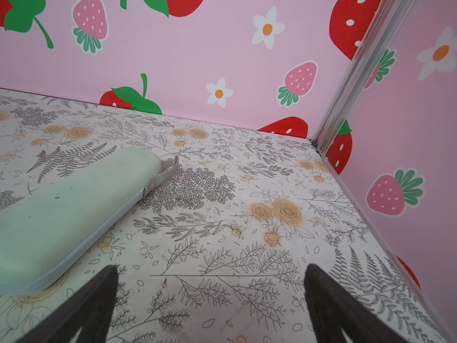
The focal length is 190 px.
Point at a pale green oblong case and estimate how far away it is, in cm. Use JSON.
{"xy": [23, 247], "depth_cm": 14.2}
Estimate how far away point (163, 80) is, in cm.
43.3
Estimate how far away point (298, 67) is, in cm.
41.0
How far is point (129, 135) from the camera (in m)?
0.357
